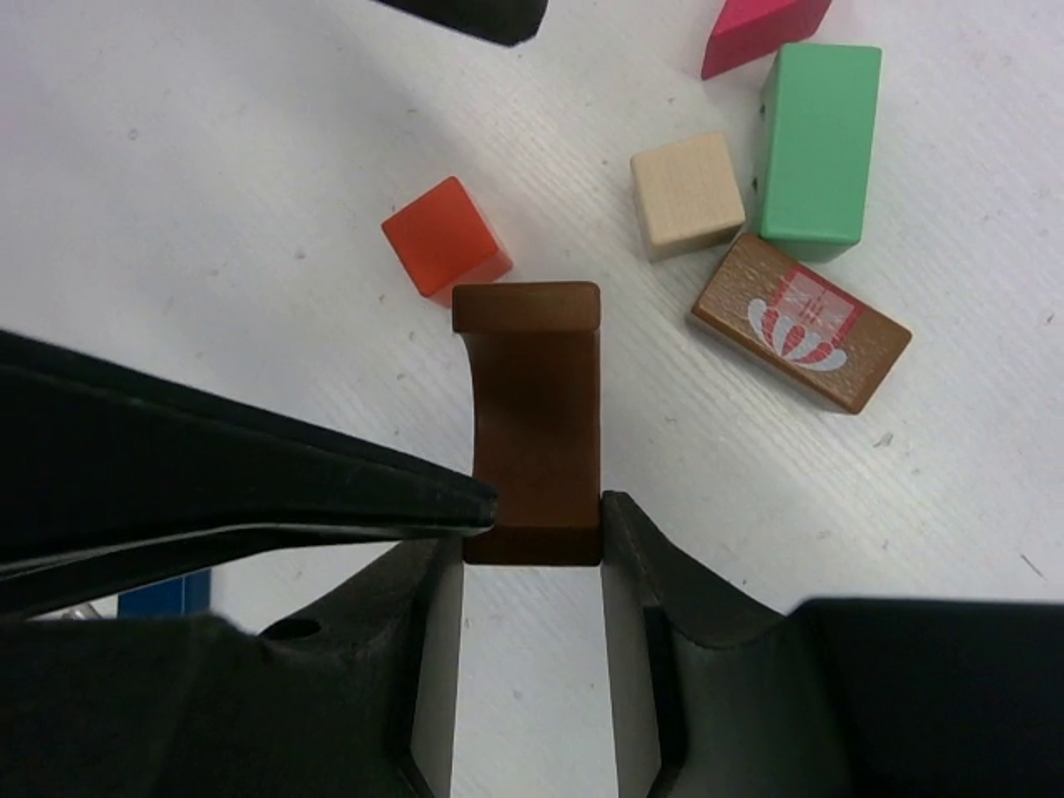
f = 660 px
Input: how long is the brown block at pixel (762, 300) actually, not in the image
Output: 5.8 cm
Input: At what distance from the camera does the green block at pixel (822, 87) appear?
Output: 19.0 cm
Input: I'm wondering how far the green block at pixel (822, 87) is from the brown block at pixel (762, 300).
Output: 6.4 cm
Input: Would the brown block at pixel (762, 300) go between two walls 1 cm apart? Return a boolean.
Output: false
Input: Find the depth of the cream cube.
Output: 19.6 cm
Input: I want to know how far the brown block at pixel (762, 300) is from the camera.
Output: 19.5 cm
